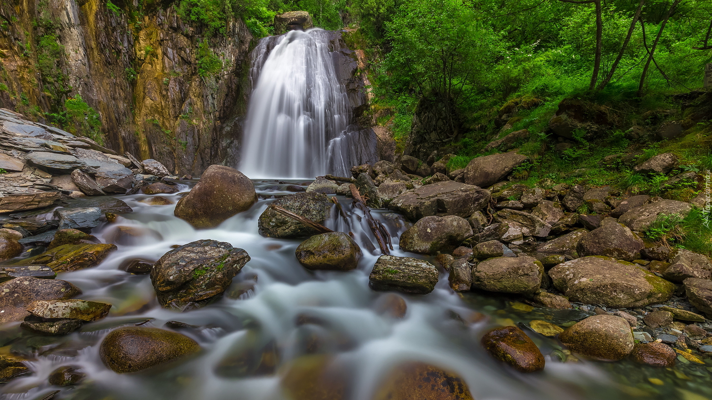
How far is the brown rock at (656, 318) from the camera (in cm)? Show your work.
Edges: (644, 321), (672, 315)
True size ≈ 31.6 cm
Apparent size = √((672 - 644)² + (321 - 315)²) = 29 px
Focal length ≈ 260 px
Depth = focal length × true size / apparent size = 260 × 31.6 / 29 = 283.3 cm
